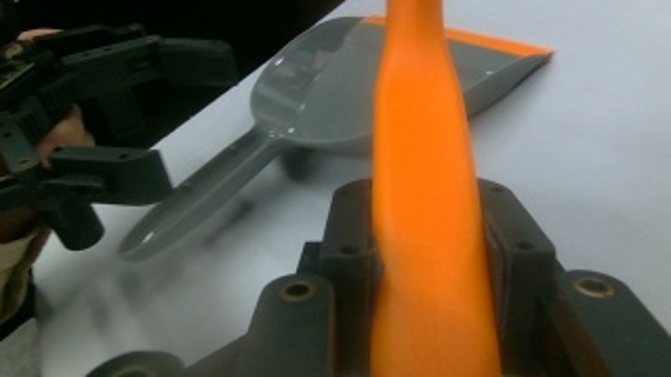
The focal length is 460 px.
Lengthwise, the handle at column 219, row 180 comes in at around 10.0 centimeters.
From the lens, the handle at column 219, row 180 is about 25.5 centimeters away.
